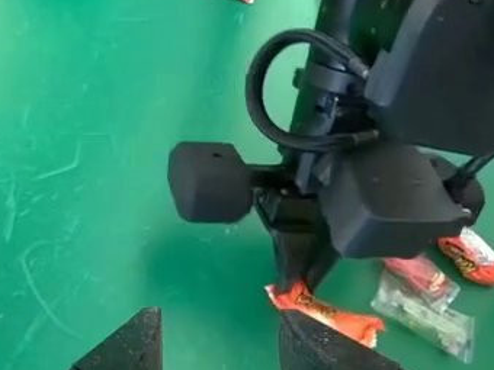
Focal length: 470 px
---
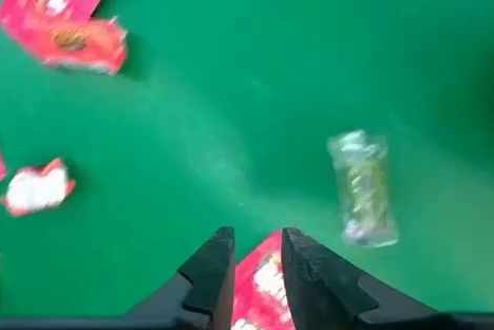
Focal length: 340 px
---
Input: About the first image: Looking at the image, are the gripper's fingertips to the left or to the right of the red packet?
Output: left
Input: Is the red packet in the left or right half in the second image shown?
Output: left
